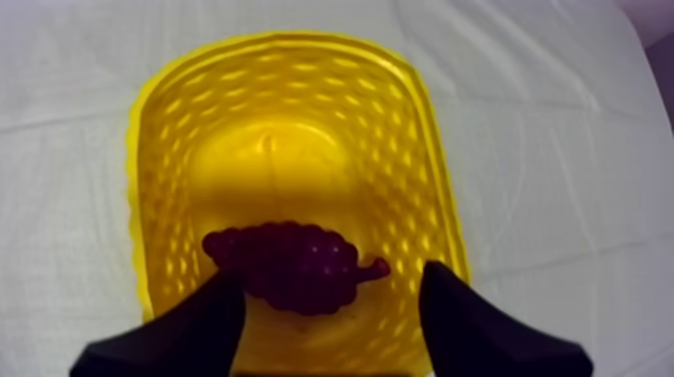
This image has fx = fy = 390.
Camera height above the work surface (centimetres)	29.9
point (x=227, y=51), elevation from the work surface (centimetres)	9.8
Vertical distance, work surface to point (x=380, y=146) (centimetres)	3.8
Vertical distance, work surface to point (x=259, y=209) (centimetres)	0.0
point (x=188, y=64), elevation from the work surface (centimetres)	10.1
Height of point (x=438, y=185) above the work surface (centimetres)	9.0
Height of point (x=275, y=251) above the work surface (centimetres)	3.9
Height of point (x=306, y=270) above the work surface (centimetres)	4.3
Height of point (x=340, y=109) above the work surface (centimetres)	3.0
